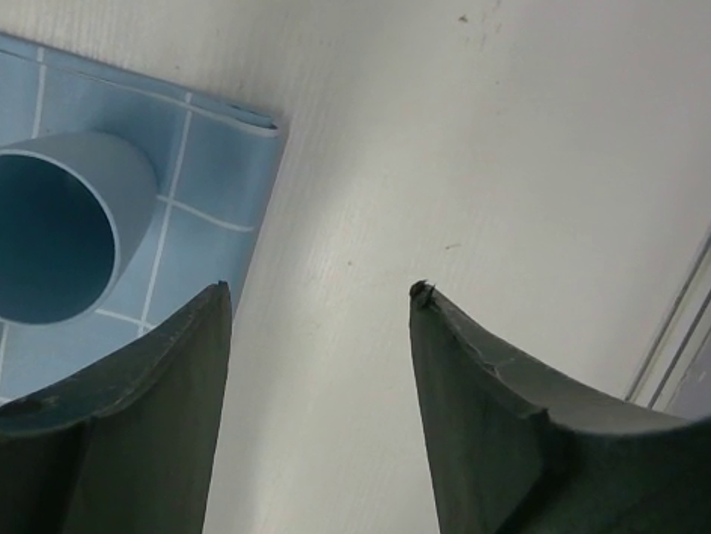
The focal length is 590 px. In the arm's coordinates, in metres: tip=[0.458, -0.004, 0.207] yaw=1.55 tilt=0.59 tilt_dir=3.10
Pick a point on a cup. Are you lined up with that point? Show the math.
Cup: at (36, 222)
Going straight down, the gripper lands at: (315, 154)
Offset right in the picture ≈ -0.141 m
Offset up in the picture ≈ -0.027 m
Picture right, in the arm's axes = (cos(yaw), sin(yaw)) = (cos(1.55), sin(1.55)) = (0.021, 1.000)
Picture up, in the arm's axes = (-sin(yaw), cos(yaw)) = (-1.000, 0.021)
Move = offset right × picture right + offset up × picture up = -0.141 × (0.021, 1.000) + (-0.027) × (-1.000, 0.021) = (0.024, -0.142) m
Target = tip + move = (0.458, -0.004) + (0.024, -0.142) = (0.482, -0.146) m
Distance to move = √(0.024² + (-0.142)²) = 0.144 m
Lined up (within 0.02 m)? 0.144 ≥ 0.02, so no
